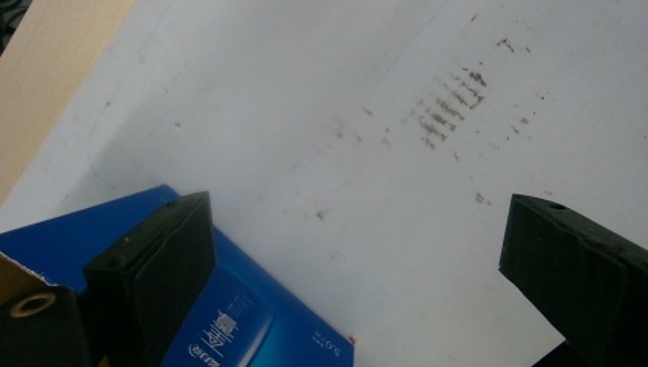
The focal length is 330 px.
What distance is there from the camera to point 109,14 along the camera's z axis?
293 mm

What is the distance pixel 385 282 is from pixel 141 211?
223 millimetres

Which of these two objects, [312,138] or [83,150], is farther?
[83,150]

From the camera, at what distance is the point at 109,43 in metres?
0.297

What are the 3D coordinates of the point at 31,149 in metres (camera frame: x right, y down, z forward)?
(-0.289, -0.034, 0.325)

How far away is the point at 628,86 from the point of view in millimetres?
268

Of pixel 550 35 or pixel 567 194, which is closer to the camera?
pixel 550 35

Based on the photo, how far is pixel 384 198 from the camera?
0.995ft

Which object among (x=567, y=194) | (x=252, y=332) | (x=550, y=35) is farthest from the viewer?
(x=567, y=194)

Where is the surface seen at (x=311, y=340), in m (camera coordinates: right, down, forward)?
(-0.012, 0.136, 0.288)

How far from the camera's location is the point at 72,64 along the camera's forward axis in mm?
304

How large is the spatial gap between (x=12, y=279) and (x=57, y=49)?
0.210 meters

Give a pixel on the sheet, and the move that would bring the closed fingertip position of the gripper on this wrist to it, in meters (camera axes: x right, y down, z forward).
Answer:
(321, 115), offset (-0.012, -0.068, 0.180)

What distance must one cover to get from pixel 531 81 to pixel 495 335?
0.237 meters

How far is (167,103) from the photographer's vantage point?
0.994 feet

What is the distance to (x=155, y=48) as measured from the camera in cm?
29.4

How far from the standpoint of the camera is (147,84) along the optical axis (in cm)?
30.1

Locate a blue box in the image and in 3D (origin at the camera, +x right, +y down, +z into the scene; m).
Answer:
(252, 321), at (-0.054, 0.105, 0.252)

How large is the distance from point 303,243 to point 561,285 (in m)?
0.256
